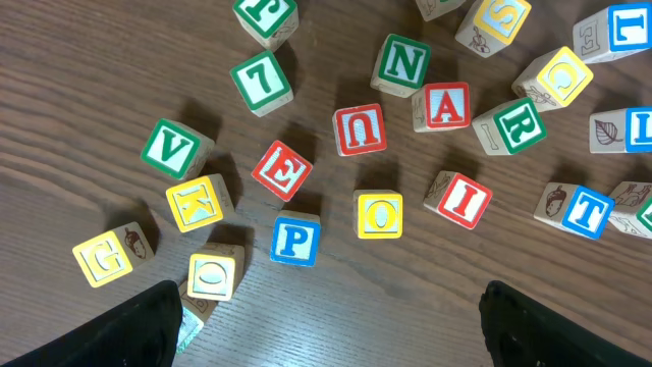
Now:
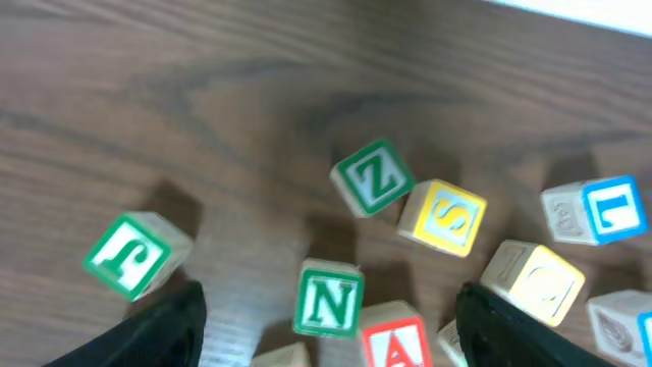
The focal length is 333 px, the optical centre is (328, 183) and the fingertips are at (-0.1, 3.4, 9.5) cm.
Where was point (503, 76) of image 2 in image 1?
out of view
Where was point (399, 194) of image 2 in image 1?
out of view
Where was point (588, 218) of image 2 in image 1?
[609, 31]
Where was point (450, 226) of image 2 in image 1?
[501, 21]
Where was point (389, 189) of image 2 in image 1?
out of view
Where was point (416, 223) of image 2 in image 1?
[475, 14]
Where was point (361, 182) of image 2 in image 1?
out of view
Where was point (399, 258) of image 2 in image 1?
[453, 57]
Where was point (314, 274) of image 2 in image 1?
[395, 40]
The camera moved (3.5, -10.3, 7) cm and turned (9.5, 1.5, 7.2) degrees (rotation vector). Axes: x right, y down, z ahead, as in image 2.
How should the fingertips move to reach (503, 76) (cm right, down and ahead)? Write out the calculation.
In image 1: out of view, so can't triangulate
Depth ≈ 20.4 cm
Right of the camera ≈ 10.9 cm
Down from the camera ≈ -6.6 cm
From the fingertips = (right, down, depth) − fingertips = (10.9, -6.6, 20.4) − (-0.1, 3.4, 9.5) = (11.0, -10.0, 10.9) cm
Between the fingers? no
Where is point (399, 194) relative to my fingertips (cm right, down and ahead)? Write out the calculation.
In image 1: out of view, so can't triangulate
Depth ≈ 16.1 cm
Right of the camera = (x − centre x) × depth / focal length = (399 − 328) × 16.1 / 333 = 3.4 cm
Down from the camera = (y − centre y) × depth / focal length = (194 − 183) × 16.1 / 333 = 0.5 cm
From the fingertips = (right, down, depth) − fingertips = (3.4, 0.5, 16.1) − (-0.1, 3.4, 9.5) = (3.5, -2.9, 6.6) cm
Between the fingers? no
